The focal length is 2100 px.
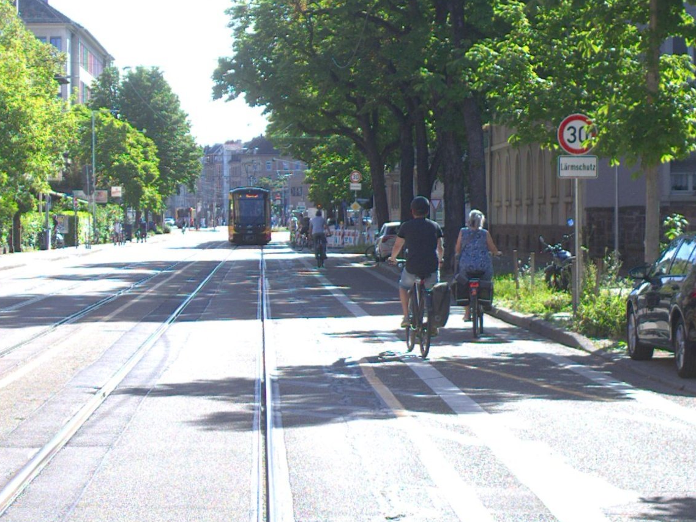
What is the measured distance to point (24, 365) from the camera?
2051 cm

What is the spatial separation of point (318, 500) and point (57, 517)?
1.43 metres

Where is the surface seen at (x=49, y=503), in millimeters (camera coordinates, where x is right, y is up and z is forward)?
(-1554, -1256, 10902)

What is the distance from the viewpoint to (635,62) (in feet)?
91.1

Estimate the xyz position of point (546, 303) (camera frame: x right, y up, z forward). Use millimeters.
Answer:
(3074, -662, 32674)

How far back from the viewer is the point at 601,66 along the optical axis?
110 ft

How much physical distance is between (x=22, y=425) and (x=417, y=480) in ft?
13.3

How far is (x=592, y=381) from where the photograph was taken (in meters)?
19.6

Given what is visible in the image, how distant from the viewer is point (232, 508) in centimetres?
1069

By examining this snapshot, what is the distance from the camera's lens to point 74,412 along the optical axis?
16.0 metres

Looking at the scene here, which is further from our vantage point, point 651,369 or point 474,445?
point 651,369

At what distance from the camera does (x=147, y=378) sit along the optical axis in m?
19.3

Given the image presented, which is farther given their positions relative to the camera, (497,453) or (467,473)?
(497,453)

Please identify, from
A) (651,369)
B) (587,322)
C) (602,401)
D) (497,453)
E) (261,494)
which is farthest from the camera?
(587,322)

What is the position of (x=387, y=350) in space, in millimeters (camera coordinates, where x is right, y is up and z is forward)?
(440, -994, 23347)

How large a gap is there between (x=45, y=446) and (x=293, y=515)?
3.67 metres

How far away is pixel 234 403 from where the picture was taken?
1656 cm

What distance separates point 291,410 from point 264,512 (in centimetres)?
547

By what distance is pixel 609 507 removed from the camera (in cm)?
1086

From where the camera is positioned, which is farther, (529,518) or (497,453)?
(497,453)

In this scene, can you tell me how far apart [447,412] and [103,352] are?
25.1 feet

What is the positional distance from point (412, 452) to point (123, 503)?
9.22ft

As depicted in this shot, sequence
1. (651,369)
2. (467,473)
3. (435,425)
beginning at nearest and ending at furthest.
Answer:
(467,473) → (435,425) → (651,369)
